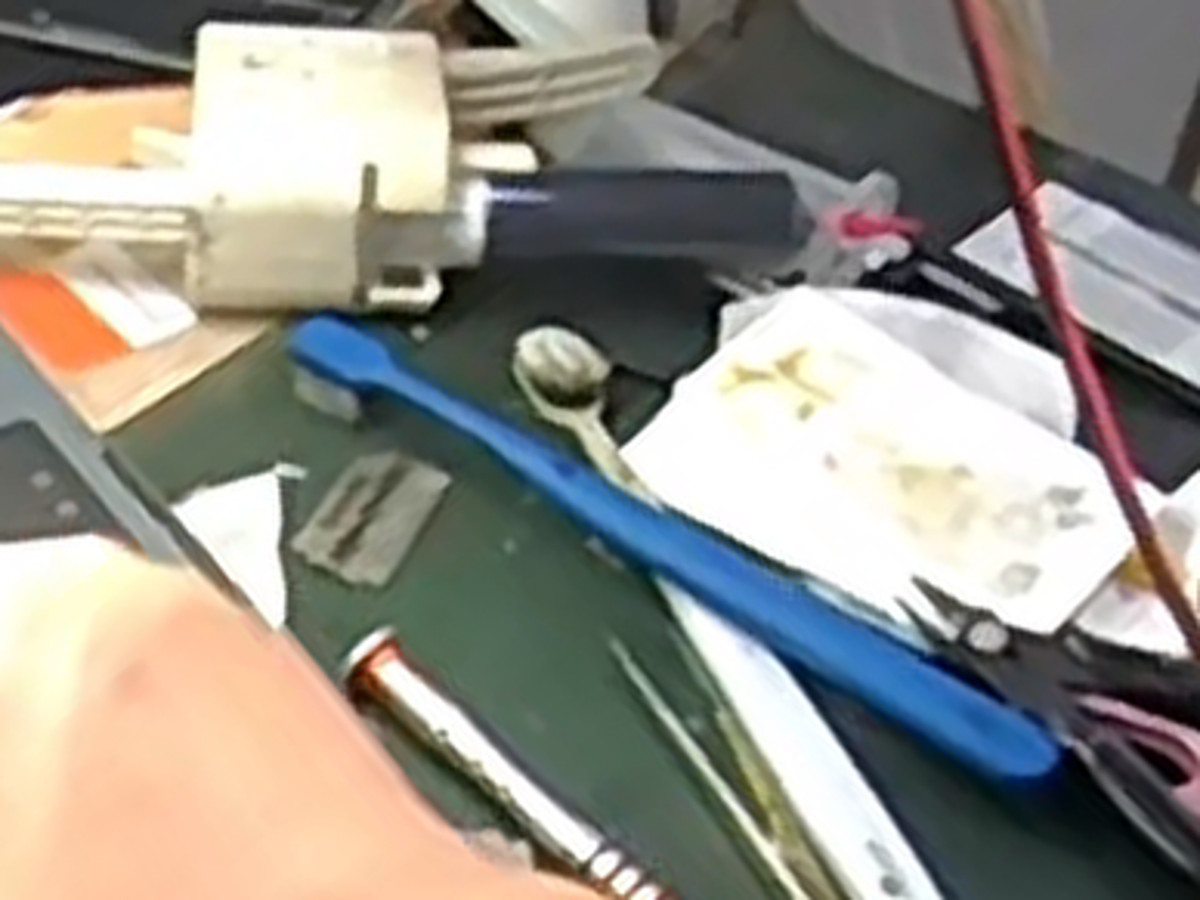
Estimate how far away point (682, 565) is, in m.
0.500
